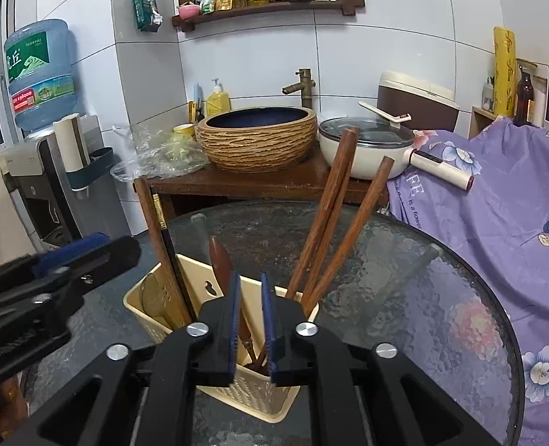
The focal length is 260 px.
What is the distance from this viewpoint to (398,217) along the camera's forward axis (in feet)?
2.02

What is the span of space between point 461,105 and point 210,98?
108.5cm

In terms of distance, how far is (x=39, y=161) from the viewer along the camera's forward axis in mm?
525

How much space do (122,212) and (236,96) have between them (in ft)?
2.28

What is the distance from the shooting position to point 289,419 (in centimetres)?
22.7

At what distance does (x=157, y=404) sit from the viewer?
0.05 metres

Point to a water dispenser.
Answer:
(37, 77)

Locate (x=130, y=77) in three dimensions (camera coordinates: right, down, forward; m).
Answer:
(-0.479, -0.494, 0.682)

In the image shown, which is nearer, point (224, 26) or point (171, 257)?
point (171, 257)

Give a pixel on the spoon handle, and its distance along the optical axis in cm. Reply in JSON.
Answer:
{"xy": [221, 263], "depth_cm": 19.0}

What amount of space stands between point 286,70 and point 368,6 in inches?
17.68

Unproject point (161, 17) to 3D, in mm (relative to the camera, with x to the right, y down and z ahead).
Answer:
(-382, -728, 642)

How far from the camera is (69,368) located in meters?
0.25

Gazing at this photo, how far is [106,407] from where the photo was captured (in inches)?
1.64

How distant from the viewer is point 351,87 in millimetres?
906

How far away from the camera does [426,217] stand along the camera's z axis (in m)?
0.59

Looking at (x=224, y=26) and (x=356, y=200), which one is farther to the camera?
(x=224, y=26)

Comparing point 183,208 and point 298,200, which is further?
point 183,208

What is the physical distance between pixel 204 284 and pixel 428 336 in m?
0.31
